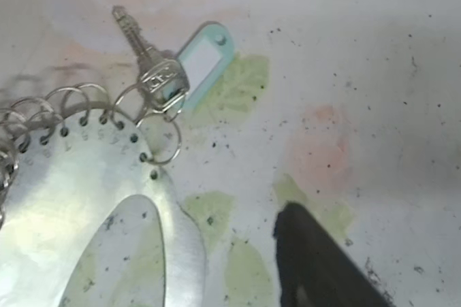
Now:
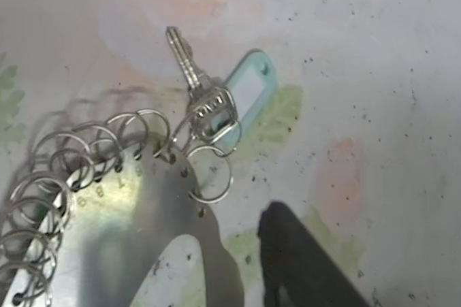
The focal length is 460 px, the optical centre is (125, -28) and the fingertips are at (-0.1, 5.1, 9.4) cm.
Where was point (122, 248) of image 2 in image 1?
[72, 204]
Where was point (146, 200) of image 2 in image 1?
[93, 162]
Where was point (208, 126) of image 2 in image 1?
[160, 95]
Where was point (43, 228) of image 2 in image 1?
out of view
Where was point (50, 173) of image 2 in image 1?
out of view
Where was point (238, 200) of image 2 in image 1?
[197, 165]
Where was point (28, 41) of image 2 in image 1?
out of view
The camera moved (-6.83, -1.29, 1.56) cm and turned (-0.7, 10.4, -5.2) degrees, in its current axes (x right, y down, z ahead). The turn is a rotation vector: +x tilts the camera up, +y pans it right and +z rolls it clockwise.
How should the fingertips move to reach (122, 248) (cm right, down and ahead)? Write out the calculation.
In image 1: (72, 204)
Lens distortion: small
Without the rotation = (72, 204) rotated by (0.7, -10.4, 5.2) degrees = (-36, 197)
Disparity in x = -36 − 122 = -158 px
Pixels from centre = -36 − 125 = -161 px
Depth = (focal length × move right − pixels from centre × move ahead) ÷ disparity = (460 × (-6.83) − (-161) × 1.56) ÷ (-158) = (-3141.8 − (-251.16)) ÷ (-158) = -2890.64 ÷ (-158) = 18.3 cm
Right of the camera ≈ -0.1 cm
Down from the camera ≈ 10.3 cm
From the fingertips = (right, down, depth) − fingertips = (-0.1, 10.3, 18.3) − (-0.1, 5.1, 9.4) = (0.0, 5.2, 8.9) cm
Between the fingers? no
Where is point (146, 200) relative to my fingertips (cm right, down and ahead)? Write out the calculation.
In image 1: (93, 162)
Lens distortion: small
Without the rotation = (93, 162) rotated by (0.7, -10.4, 5.2) degrees = (-10, 154)
Disparity in x = -10 − 146 = -156 px
Pixels from centre = -10 − 125 = -135 px
Depth = (focal length × move right − pixels from centre × move ahead) ÷ disparity = (460 × (-6.83) − (-135) × 1.56) ÷ (-156) = (-3141.8 − (-210.6)) ÷ (-156) = -2931.2 ÷ (-156) = 18.8 cm
Right of the camera ≈ 0.9 cm
Down from the camera ≈ 8.7 cm
From the fingertips = (right, down, depth) − fingertips = (0.9, 8.7, 18.8) − (-0.1, 5.1, 9.4) = (1.0, 3.6, 9.4) cm
Between the fingers? no
